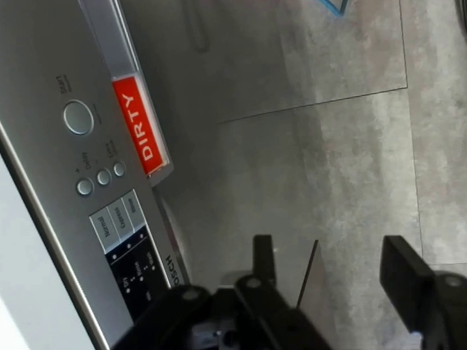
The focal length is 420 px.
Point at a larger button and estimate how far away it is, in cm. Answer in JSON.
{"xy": [78, 117], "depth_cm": 26.5}
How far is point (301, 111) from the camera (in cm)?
94.8
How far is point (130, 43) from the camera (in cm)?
33.0
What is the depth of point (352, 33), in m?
0.86
